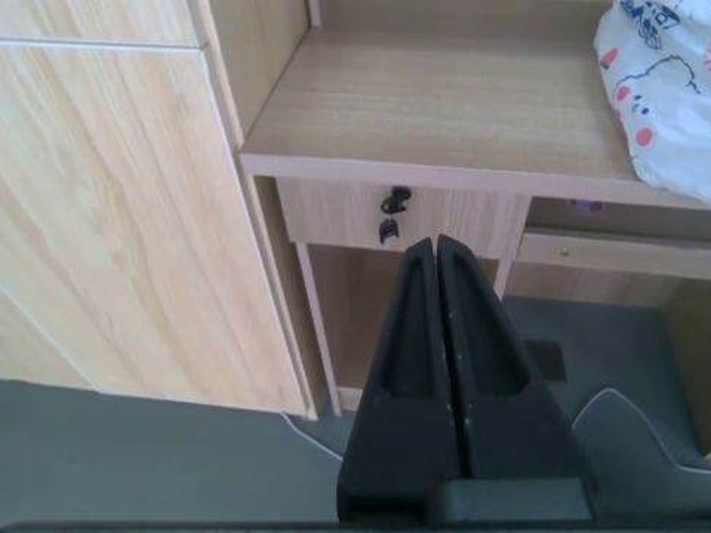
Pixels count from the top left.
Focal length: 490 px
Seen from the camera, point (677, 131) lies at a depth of 45.5cm.
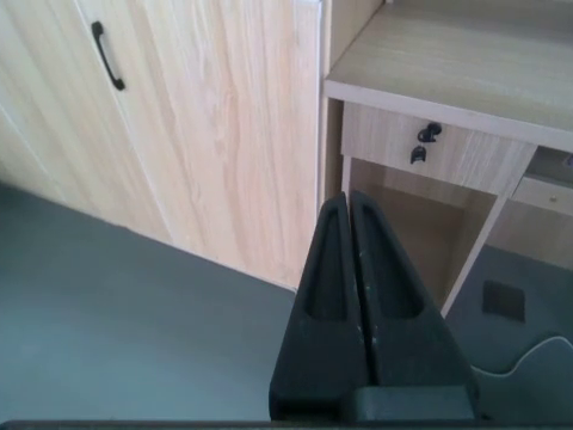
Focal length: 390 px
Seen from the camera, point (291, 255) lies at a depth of 94.7cm.
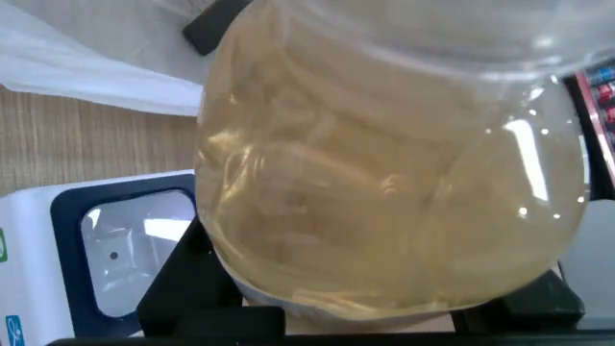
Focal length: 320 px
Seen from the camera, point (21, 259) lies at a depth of 16.8cm.
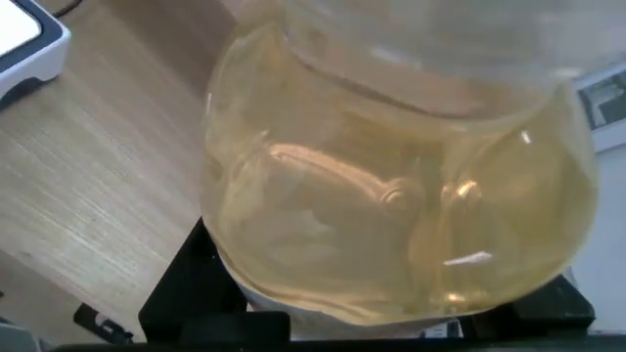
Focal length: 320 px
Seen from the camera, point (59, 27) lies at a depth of 30.2cm.
